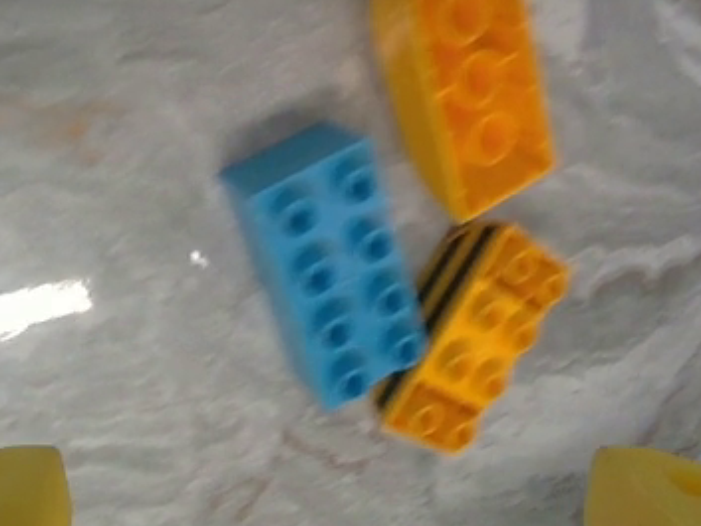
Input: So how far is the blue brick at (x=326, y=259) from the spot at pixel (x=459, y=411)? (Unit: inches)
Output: About 2.9 inches, straight-line.
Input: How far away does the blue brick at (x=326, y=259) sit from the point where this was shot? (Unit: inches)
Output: 7.0 inches from the camera.
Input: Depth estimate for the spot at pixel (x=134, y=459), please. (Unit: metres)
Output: It's 0.196 metres away.
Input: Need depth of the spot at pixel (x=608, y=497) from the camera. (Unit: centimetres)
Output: The spot at pixel (x=608, y=497) sits about 9.0 centimetres away.
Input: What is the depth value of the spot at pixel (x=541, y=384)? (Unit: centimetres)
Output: Depth: 27.1 centimetres.
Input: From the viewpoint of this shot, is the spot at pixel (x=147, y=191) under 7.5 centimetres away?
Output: no
